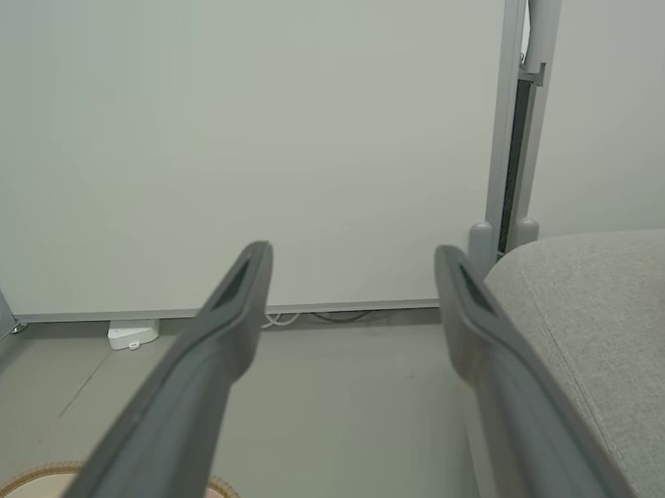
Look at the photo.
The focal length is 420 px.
the point at <377, 353> / the point at <132, 417> distance (cm) ... 75.9
measured depth of the point at <490, 73> (cm) ... 58.8
the point at <480, 172> z distance from camera (cm) ... 66.3
camera-to-point at <576, 187> distance (cm) ... 67.2
